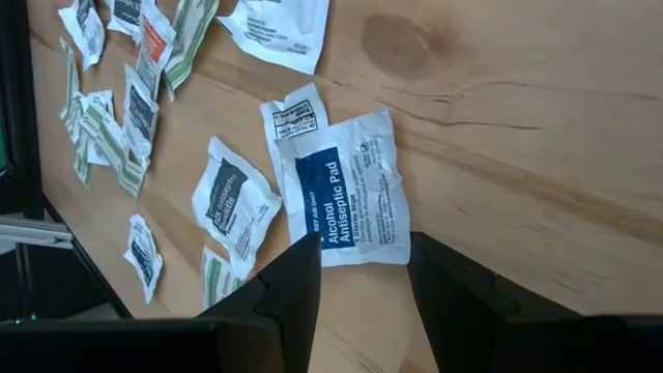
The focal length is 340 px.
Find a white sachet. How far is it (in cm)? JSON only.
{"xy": [346, 202], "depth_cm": 11.9}
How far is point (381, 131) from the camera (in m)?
0.11
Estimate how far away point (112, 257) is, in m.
0.29
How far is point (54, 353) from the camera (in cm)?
3.5
